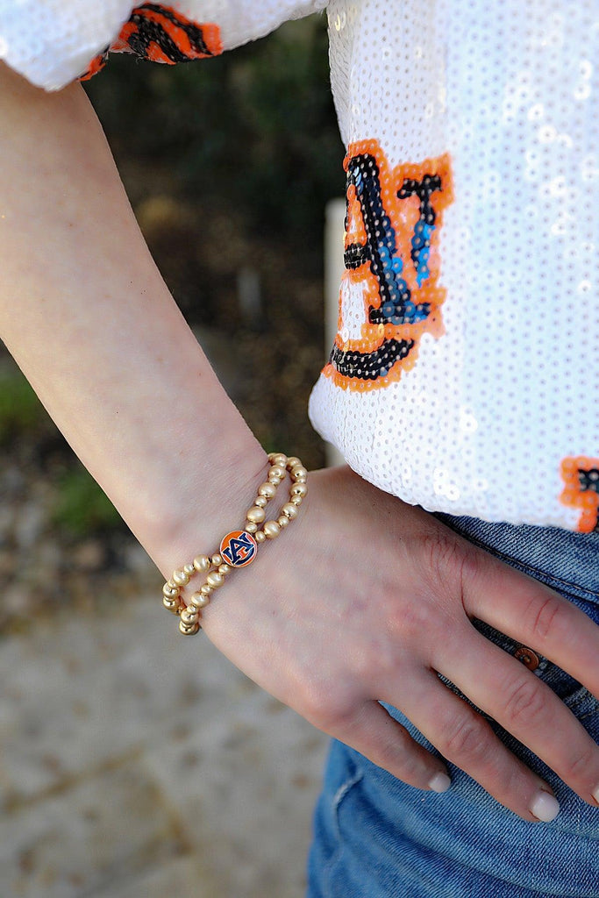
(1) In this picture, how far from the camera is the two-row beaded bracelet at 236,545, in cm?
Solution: Estimated at 41.6 centimetres.
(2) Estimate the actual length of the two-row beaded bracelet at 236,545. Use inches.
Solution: Roughly 2.7 inches at its longest.
